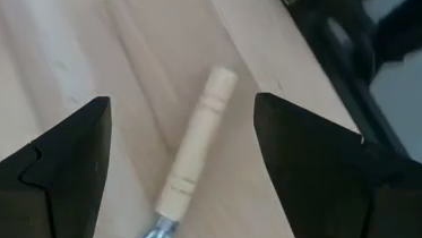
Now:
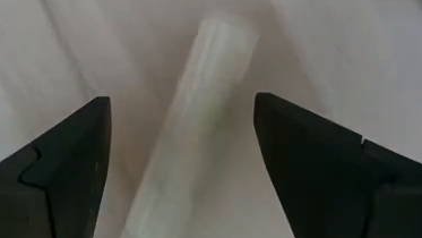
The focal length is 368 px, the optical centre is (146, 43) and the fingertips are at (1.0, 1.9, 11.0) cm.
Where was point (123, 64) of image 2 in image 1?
[169, 90]
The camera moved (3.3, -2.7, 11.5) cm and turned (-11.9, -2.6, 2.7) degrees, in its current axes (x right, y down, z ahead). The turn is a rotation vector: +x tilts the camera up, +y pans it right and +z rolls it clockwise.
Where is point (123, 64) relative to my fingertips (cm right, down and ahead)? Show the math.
Same point in image 1: (169, 90)
Lens distortion: small
Without the rotation = (169, 90) rotated by (11.9, 2.6, -2.7) degrees = (186, 12)
Shift in x = 186 - 123 = 63 px
Pixels from centre = 186 - 146 = 40 px
Depth = (focal length * move right - pixels from centre * move ahead) / shift = (368 * 3.3 - 40 * 11.5) / 63 = (1214.4 - 460) / 63 = 754.4 / 63 = 12.0 cm
Right of the camera = (x - centre x) * depth / focal length = (123 - 146) * 12.0 / 368 = -0.8 cm
Down from the camera = (y - centre y) * depth / focal length = (64 - 43) * 12.0 / 368 = 0.7 cm
From the fingertips = (right, down, depth) - fingertips = (-0.8, 0.7, 12.0) - (1.0, 1.9, 11.0) = (-1.8, -1.2, 1.0) cm
Between the fingers? maybe
